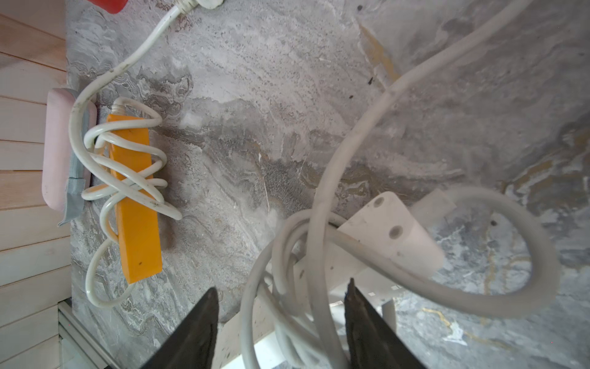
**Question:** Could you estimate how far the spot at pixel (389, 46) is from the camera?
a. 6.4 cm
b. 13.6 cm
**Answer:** b

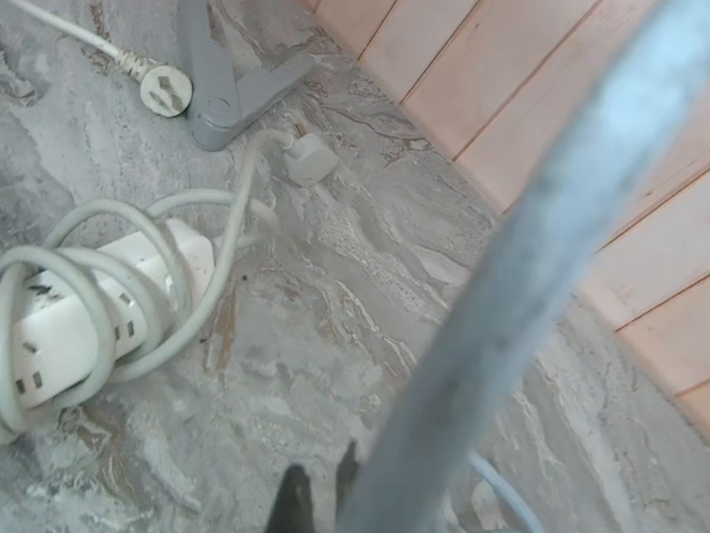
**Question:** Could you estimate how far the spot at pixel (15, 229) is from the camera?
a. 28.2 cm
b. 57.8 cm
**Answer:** a

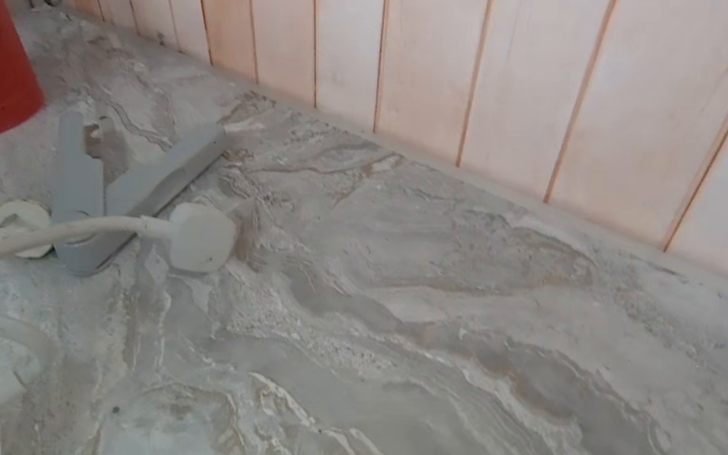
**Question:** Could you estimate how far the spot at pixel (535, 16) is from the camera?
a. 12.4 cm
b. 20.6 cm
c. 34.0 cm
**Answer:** c

